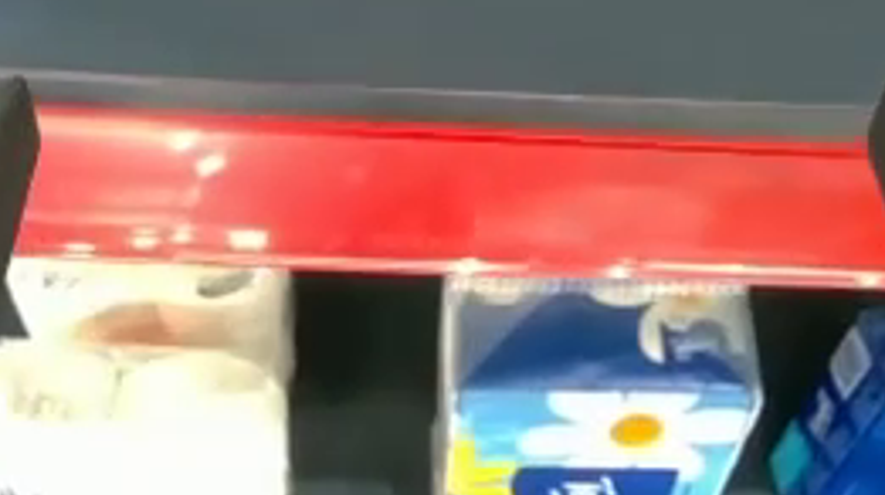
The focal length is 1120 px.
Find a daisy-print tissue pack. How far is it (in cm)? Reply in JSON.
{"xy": [595, 364], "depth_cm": 49.1}
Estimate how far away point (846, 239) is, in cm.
28.9
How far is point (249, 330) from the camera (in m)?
0.61
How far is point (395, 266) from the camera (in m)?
0.28
